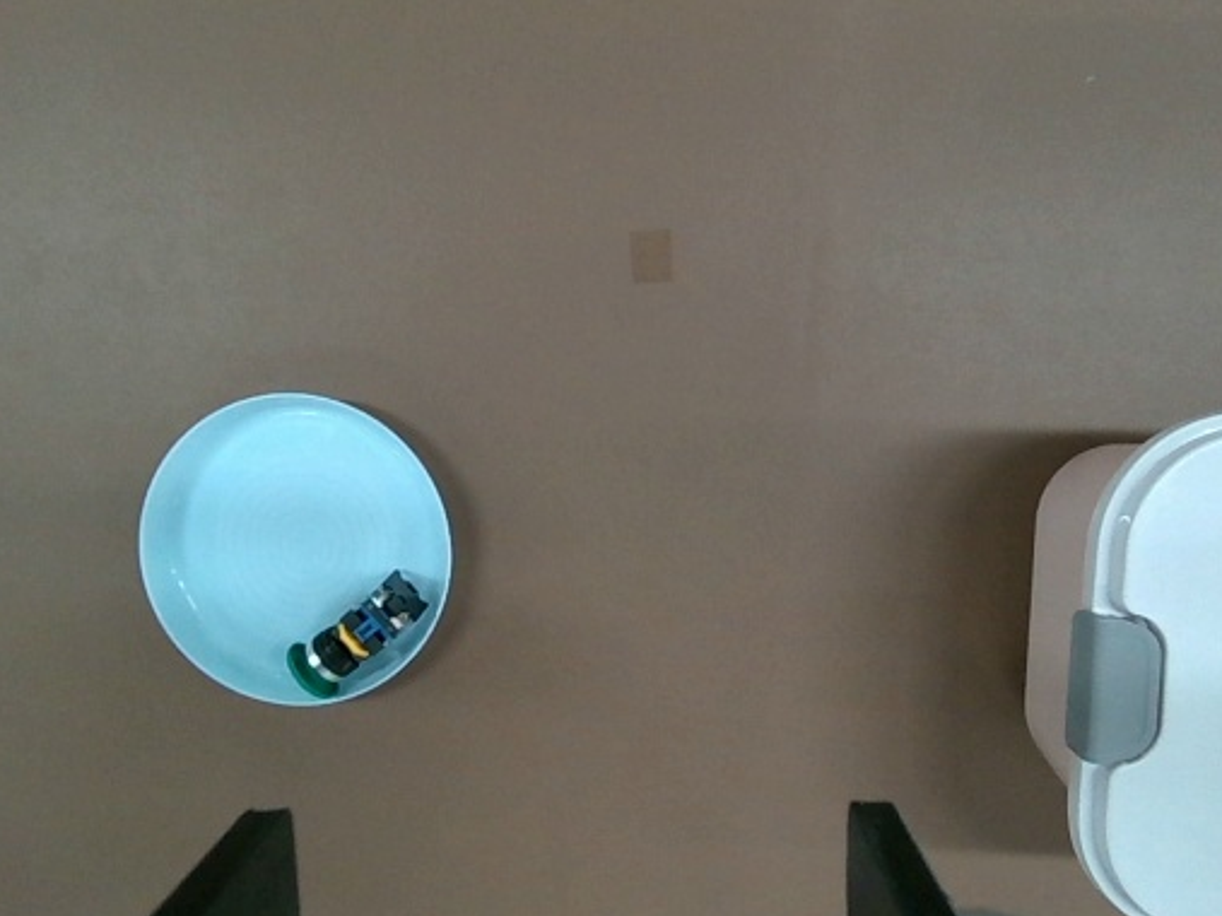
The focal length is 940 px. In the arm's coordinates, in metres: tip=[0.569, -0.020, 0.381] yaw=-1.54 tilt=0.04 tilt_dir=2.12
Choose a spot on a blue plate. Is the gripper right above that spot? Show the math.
Blue plate: pixel (283, 507)
Going straight down, the gripper lands at: (646, 500)
Offset right in the image ≈ -0.218 m
Offset up in the image ≈ 0.000 m
Image right, in the arm's axes = (cos(yaw), sin(yaw)) = (cos(-1.54), sin(-1.54)) = (0.031, -1.000)
Image up, in the arm's axes = (-sin(yaw), cos(yaw)) = (1.000, 0.031)
Move = offset right × image right + offset up × image up = -0.218 × (0.031, -1.000) + 0.000 × (1.000, 0.031) = (-0.007, 0.218) m
Target = tip + move = (0.569, -0.020) + (-0.007, 0.218) = (0.562, 0.198) m
Distance to move = √((-0.007)² + 0.218²) = 0.218 m
Lined up (within 0.02 m)? 0.218 ≥ 0.02, so no
